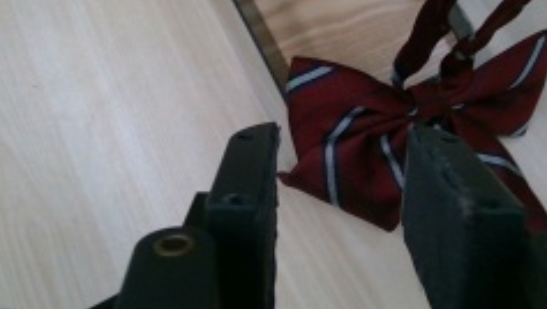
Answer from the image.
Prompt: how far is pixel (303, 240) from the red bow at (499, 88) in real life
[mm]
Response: I'd say 124 millimetres.

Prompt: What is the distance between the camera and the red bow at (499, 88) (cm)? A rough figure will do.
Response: 23 centimetres.

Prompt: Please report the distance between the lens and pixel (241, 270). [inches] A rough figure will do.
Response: That's 3 inches.

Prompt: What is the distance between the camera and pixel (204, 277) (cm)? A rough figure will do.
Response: 7 centimetres.

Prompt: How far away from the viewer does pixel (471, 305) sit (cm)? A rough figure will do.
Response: Pixel (471, 305) sits about 7 centimetres away.

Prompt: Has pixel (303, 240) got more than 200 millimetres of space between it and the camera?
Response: Yes

